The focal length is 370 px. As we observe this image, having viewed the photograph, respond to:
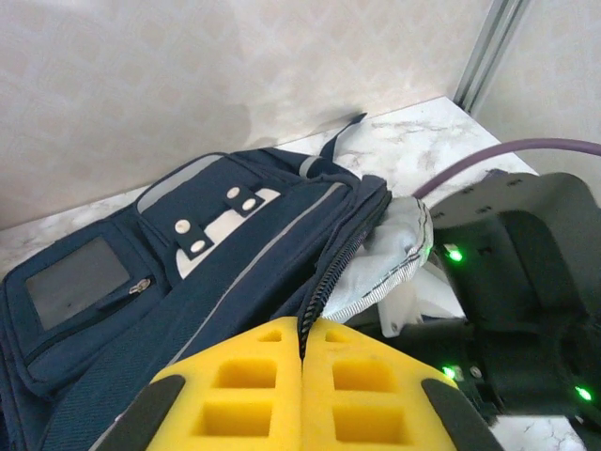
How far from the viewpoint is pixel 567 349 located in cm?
15.2

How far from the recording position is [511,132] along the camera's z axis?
62.4cm

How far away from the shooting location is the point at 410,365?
0.068 m

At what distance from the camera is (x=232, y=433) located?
2.41 inches

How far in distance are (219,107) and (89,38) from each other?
0.522 feet

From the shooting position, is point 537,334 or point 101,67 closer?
point 537,334

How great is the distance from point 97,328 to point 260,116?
32.8 centimetres

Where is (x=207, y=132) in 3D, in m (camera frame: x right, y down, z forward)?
(-0.123, -0.121, 0.489)

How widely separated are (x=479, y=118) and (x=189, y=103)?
524 mm

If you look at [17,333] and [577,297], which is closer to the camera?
[577,297]

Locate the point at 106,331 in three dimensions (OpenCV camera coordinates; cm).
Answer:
(-17.2, 9.6, 32.5)

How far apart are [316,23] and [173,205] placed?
27.5cm

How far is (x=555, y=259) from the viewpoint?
0.141 meters

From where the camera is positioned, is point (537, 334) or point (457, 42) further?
point (457, 42)

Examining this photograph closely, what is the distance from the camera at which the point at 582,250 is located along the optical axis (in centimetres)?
14.3

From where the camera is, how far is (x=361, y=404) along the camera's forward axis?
59 mm

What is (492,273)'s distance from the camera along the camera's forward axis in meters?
0.160

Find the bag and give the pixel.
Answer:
(189, 272)
